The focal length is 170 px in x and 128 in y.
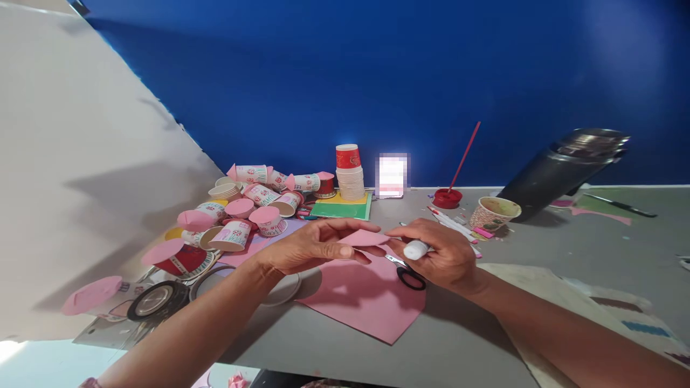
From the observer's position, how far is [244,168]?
427 millimetres

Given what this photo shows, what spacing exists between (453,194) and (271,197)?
475 mm

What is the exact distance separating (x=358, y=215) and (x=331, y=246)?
0.32m

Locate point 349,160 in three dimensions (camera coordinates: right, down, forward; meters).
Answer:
(0.027, -0.115, 0.419)

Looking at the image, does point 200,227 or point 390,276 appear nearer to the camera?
point 390,276

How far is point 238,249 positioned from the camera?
0.37 m

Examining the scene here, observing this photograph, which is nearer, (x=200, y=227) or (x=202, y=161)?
(x=200, y=227)

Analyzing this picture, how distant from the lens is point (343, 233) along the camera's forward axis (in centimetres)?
24.4

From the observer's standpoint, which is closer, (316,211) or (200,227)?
(200,227)

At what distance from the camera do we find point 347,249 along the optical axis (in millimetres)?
179

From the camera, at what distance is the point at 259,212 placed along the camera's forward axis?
39.8cm

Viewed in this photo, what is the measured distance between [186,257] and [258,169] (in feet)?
0.92

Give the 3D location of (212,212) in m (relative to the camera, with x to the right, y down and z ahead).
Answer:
(-0.280, 0.048, 0.381)

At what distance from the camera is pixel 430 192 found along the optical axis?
1.701ft

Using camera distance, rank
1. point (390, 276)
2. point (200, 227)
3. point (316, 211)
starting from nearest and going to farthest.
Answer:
point (390, 276)
point (200, 227)
point (316, 211)

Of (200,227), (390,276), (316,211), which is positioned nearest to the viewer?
(390,276)

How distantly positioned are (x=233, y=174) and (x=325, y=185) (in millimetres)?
232

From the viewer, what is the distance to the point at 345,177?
0.46m

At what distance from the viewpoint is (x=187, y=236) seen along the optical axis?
0.38 meters

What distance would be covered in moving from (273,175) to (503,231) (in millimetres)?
573

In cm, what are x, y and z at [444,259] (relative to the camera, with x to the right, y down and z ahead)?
(11.0, 8.8, 17.9)

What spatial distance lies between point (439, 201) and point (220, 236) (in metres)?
0.53

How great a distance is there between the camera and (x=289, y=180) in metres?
0.46
